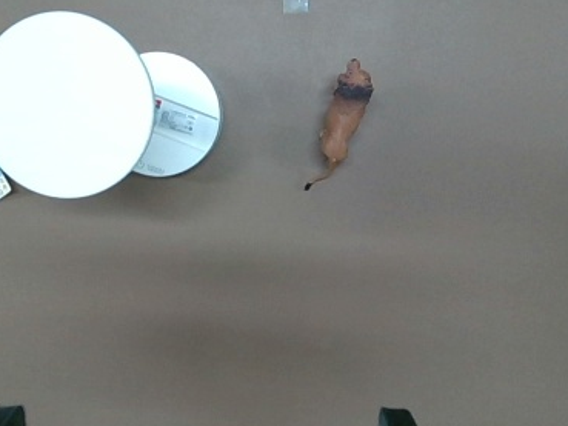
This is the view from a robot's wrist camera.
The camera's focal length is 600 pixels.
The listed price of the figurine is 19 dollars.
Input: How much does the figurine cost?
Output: 19 dollars
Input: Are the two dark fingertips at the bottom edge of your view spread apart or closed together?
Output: Spread apart
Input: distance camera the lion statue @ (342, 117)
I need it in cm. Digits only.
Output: 54.1
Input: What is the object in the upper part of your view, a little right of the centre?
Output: A toy lion figure
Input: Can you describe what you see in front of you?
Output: I see a small brown lion figure on a plain brownish surface, with two round white discs overlapping at the upper left.
